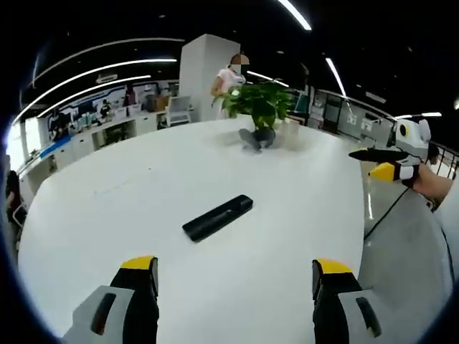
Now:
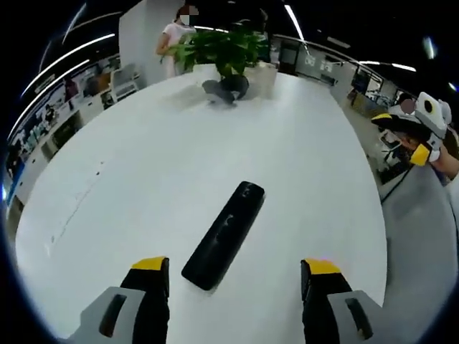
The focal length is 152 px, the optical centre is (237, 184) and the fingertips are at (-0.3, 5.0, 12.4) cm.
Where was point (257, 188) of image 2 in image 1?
[249, 199]
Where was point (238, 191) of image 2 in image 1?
[237, 199]
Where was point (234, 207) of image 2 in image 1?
[231, 205]
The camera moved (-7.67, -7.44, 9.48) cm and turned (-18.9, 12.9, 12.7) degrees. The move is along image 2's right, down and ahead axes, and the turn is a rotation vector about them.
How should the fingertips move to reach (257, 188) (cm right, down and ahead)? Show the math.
Same point in image 1: (249, 199)
Lens distortion: small
With the camera's turn undone = (249, 199) rotated by (18.9, -12.9, -12.7) degrees = (212, 149)
Disparity in x = 212 - 257 = -45 px
Pixels from centre = 212 - 237 = -25 px
Depth = (focal length * move right - pixels from centre * move ahead) / disparity = (152 * (-7.67) - (-25) * 9.48) / (-45) = (-1165.84 - (-237)) / (-45) = -928.84 / (-45) = 20.6 cm
Right of the camera ≈ 2.8 cm
Down from the camera ≈ 0.4 cm
From the fingertips = (right, down, depth) - fingertips = (2.8, 0.4, 20.6) - (-0.3, 5.0, 12.4) = (3.1, -4.6, 8.2) cm
Between the fingers? no
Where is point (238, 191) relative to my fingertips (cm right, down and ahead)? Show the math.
Same point in image 1: (237, 199)
Lens distortion: small
With the camera's turn undone = (237, 199) rotated by (18.9, -12.9, -12.7) degrees = (199, 152)
Disparity in x = 199 - 238 = -39 px
Pixels from centre = 199 - 237 = -38 px
Depth = (focal length * move right - pixels from centre * move ahead) / disparity = (152 * (-7.67) - (-38) * 9.48) / (-39) = (-1165.84 - (-360.24)) / (-39) = -805.6 / (-39) = 20.7 cm
Right of the camera = (x - centre x) * depth / focal length = (238 - 237) * 20.7 / 152 = 0.1 cm
Down from the camera = (y - centre y) * depth / focal length = (191 - 184) * 20.7 / 152 = 1.0 cm
From the fingertips = (right, down, depth) - fingertips = (0.1, 1.0, 20.7) - (-0.3, 5.0, 12.4) = (0.4, -4.0, 8.3) cm
Between the fingers? no
